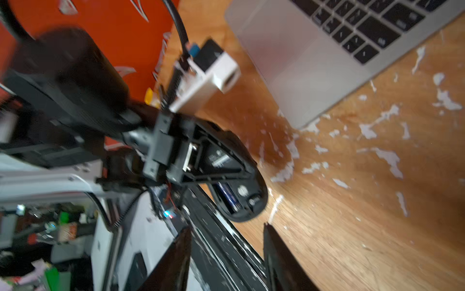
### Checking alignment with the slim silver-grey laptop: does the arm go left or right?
right

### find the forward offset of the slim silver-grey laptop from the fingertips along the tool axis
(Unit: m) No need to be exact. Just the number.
0.18

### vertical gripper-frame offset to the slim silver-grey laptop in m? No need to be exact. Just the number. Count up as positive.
+0.10

